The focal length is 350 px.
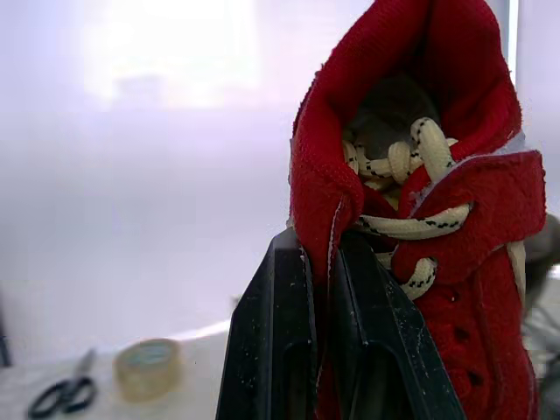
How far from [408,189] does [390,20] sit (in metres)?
0.041

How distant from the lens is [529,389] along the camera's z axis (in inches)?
3.55

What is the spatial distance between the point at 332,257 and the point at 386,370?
0.025 meters

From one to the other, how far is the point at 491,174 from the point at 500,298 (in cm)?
3.2

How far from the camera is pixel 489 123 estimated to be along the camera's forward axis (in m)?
0.087

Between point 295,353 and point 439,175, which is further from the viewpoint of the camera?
point 439,175

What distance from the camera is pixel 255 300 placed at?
2.62 inches

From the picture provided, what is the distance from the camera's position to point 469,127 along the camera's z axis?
0.092 metres

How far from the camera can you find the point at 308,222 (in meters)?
0.077

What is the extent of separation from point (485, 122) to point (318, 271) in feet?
0.190

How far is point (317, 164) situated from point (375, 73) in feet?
0.100

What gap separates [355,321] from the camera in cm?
6.2

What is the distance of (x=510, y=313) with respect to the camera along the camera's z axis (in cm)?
8.9

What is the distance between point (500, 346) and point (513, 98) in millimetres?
64

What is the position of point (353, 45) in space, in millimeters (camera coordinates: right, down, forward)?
(17, -39, 81)

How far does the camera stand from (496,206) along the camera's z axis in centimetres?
8.3

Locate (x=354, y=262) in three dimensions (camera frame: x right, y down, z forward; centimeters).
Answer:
(1.6, 1.1, 7.4)

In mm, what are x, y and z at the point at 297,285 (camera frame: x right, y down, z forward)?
(3, 15, 67)

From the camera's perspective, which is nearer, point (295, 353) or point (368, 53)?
point (295, 353)

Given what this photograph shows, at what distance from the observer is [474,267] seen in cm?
8.4

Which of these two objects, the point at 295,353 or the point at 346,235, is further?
the point at 346,235
